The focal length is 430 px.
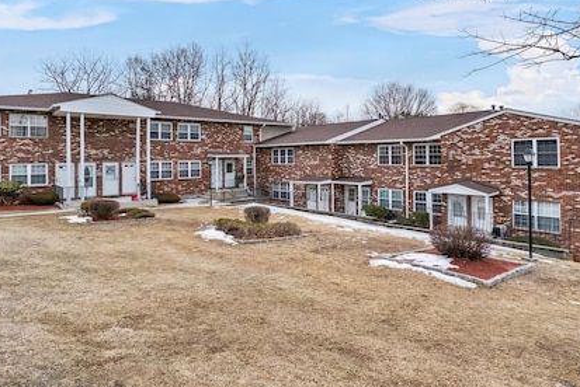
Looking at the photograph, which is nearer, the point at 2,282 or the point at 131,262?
the point at 2,282

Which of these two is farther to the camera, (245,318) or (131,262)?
(131,262)

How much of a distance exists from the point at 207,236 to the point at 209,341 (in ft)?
29.9

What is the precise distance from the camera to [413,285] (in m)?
9.81

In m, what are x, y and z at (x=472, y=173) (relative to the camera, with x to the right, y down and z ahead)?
(8.77, -1.03, 21.10)

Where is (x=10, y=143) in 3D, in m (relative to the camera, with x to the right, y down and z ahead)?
(-14.75, -2.65, 22.29)

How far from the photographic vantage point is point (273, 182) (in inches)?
1213

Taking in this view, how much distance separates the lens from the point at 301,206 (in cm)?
2872

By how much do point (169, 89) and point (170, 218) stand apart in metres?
27.6

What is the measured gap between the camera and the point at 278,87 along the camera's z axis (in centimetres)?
4679

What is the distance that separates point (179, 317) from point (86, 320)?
135cm

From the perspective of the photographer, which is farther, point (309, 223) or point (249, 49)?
point (249, 49)

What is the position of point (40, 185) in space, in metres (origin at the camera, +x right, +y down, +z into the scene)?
(-13.68, -0.46, 23.36)

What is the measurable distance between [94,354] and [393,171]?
2106cm

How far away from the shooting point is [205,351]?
18.4 feet

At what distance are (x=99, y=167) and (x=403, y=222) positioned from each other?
1759cm

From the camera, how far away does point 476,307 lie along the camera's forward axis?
8.52 m

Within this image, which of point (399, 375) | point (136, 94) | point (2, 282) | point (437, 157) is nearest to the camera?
point (399, 375)

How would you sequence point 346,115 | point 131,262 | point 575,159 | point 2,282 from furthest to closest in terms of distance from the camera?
point 346,115 > point 575,159 > point 131,262 > point 2,282

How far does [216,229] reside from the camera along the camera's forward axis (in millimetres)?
15908

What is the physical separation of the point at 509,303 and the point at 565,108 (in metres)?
54.4

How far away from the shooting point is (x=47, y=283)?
8462mm

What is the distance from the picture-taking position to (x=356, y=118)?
57.8 m
